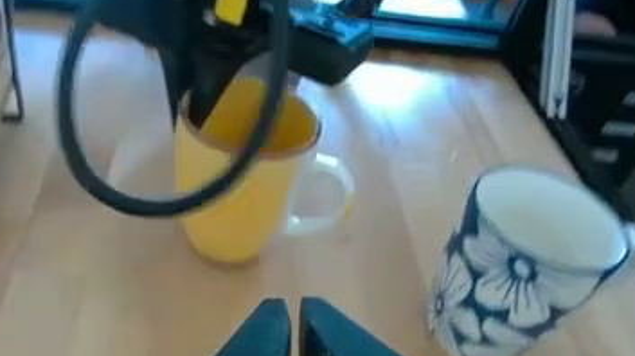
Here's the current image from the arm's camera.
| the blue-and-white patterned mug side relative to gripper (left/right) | right |
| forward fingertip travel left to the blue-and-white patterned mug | 0.197 meters |
